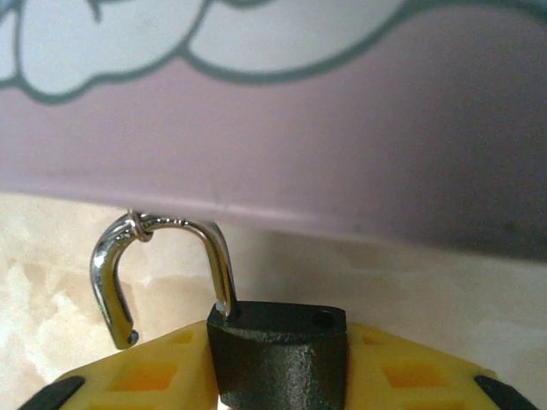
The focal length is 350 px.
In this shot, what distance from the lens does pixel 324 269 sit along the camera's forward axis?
0.319 feet

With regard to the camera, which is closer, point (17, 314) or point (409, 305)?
point (409, 305)

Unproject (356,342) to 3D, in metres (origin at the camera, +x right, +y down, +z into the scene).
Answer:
(0.019, 0.031, 0.078)

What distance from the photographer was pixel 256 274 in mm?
102

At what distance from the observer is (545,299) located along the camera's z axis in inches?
3.29

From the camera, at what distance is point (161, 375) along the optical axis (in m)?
0.07

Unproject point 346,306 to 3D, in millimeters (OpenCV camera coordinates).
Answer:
(20, 28, 95)

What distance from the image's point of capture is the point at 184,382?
2.48 inches

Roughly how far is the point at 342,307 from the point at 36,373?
0.11 m

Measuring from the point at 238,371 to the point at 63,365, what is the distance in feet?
0.25

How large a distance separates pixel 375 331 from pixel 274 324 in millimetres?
25

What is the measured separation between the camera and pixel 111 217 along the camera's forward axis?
11.5 centimetres

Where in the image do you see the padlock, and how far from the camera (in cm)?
[276, 342], 7.4 cm

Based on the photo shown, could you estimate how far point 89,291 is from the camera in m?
0.12

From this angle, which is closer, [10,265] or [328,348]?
[328,348]

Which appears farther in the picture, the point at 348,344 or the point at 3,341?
the point at 3,341

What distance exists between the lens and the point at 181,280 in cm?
10.8
